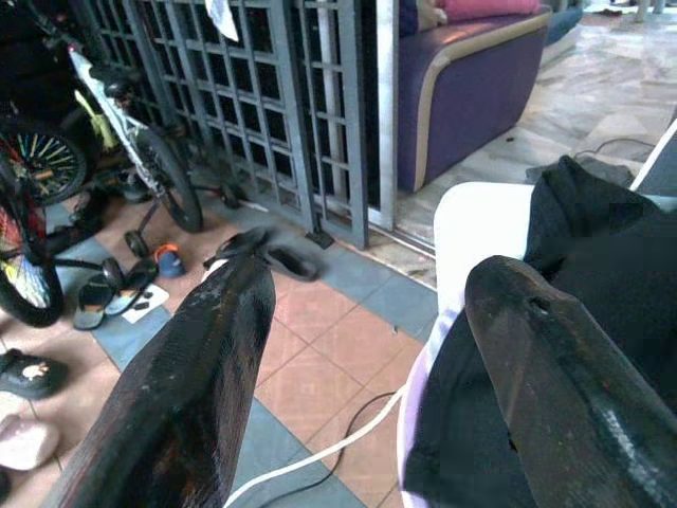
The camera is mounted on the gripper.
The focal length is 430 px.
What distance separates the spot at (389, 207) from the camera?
128.3 centimeters.
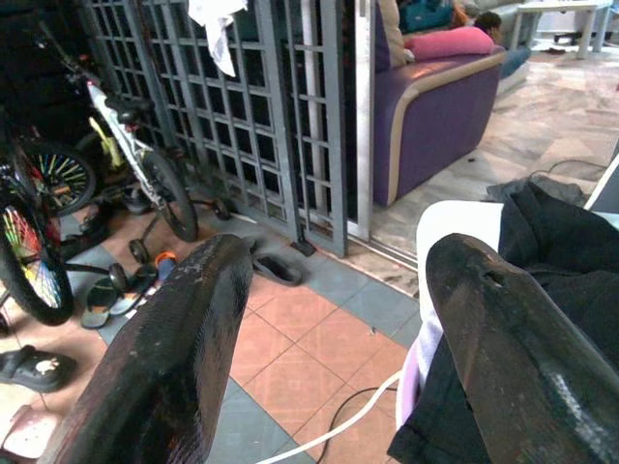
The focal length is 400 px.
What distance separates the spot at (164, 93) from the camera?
158.1 centimeters.
